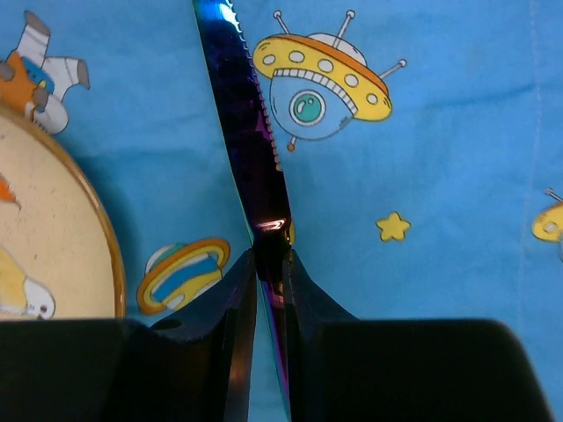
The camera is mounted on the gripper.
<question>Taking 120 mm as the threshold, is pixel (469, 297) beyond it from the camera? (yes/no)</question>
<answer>yes</answer>
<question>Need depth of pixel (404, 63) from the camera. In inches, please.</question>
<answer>5.2</answer>
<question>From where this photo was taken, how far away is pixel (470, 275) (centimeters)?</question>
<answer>15.2</answer>
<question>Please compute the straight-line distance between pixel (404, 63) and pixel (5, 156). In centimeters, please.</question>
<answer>17.0</answer>
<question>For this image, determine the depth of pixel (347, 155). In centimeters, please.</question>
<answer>14.2</answer>
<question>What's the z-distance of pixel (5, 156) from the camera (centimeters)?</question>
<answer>14.9</answer>
